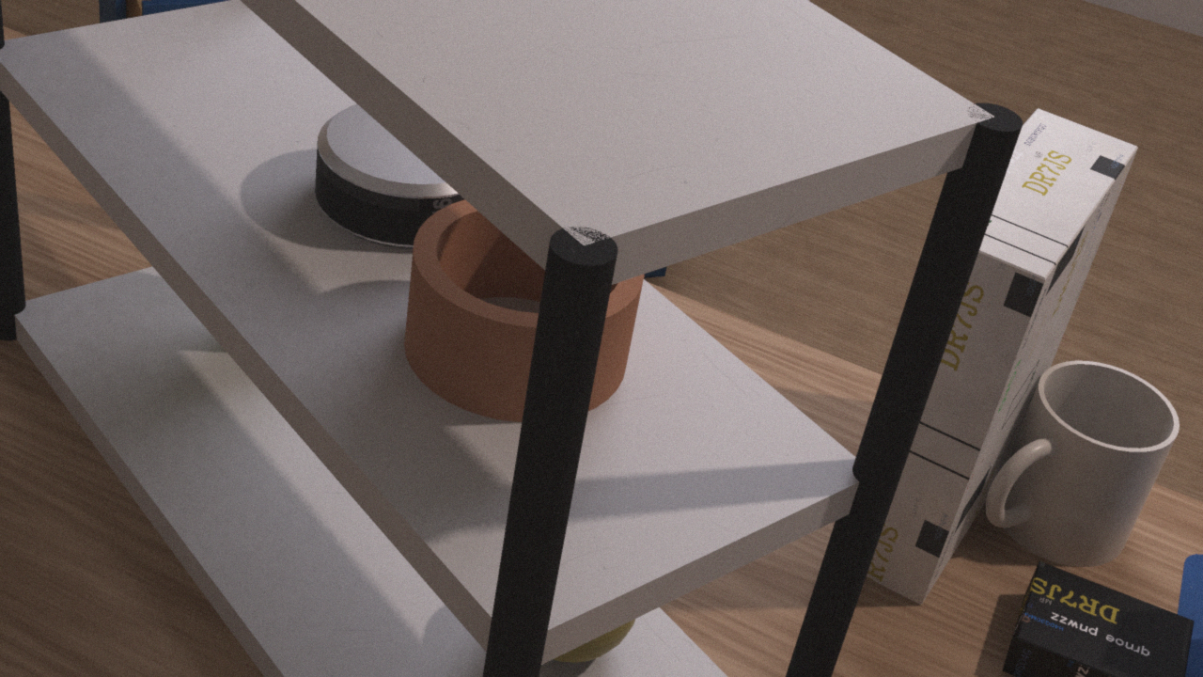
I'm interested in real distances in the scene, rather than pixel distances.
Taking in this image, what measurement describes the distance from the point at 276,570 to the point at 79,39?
0.297 meters

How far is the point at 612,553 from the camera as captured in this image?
1.964ft

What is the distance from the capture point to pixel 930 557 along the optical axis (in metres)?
0.846

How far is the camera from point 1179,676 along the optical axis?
0.815 metres

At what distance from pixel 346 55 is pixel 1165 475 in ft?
7.213

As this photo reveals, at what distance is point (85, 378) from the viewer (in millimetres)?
885

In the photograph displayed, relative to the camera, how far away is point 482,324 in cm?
62.5

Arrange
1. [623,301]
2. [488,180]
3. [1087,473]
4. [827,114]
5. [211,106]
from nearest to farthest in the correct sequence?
[488,180]
[827,114]
[623,301]
[211,106]
[1087,473]

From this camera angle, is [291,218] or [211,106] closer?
[291,218]

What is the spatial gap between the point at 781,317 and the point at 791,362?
1664 mm

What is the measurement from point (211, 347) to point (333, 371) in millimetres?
287

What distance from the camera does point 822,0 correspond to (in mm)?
3714

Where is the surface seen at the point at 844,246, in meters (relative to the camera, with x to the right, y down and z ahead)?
(0.433, -0.163, 2.880)

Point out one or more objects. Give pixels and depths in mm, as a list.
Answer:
- mug (1078, 474): 873 mm

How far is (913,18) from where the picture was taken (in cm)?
371.0

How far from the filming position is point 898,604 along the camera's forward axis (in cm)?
86.4

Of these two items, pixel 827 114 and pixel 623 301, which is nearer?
pixel 827 114

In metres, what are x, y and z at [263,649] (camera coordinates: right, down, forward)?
(-0.157, 0.145, 0.753)
